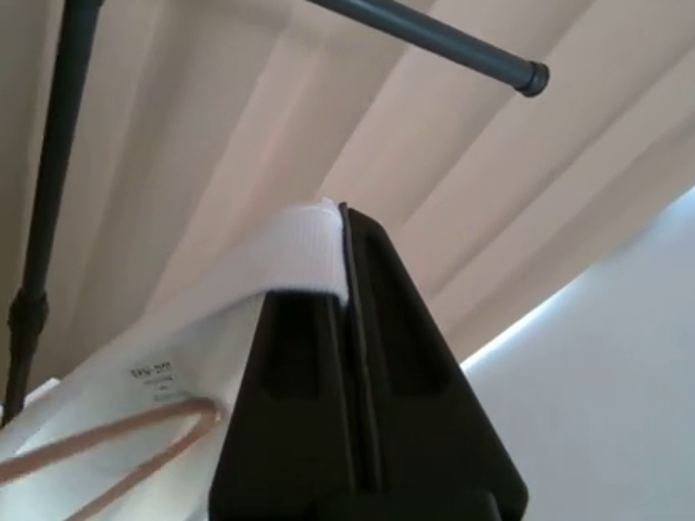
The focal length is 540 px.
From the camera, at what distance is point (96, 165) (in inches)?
25.56

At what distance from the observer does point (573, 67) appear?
67.6 centimetres

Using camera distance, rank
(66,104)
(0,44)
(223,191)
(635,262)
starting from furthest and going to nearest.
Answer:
(635,262)
(223,191)
(0,44)
(66,104)

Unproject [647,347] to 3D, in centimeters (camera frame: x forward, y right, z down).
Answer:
(95.6, 49.7, 14.5)

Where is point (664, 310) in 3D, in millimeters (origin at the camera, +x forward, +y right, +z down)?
(945, 518, 83)

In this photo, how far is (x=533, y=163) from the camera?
798mm

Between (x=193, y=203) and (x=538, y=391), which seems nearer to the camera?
(x=193, y=203)

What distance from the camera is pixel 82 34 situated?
0.877 ft

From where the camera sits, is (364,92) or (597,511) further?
(597,511)

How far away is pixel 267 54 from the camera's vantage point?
1.901ft

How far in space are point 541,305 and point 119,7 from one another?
3.008 ft

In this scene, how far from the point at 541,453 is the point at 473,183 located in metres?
0.575

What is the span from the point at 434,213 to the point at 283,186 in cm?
24.5

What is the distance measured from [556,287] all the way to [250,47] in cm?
75.7

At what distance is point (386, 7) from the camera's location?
28.0 cm

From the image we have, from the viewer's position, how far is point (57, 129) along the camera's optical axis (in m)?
0.308

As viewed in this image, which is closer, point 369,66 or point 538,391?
point 369,66

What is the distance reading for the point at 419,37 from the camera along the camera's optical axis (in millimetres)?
294

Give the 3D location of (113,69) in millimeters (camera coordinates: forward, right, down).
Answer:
(551, -251, -204)

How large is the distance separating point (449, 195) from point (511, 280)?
28.6cm

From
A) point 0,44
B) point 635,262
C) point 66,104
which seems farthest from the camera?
point 635,262

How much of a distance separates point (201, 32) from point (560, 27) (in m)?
0.397

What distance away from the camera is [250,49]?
22.45 inches
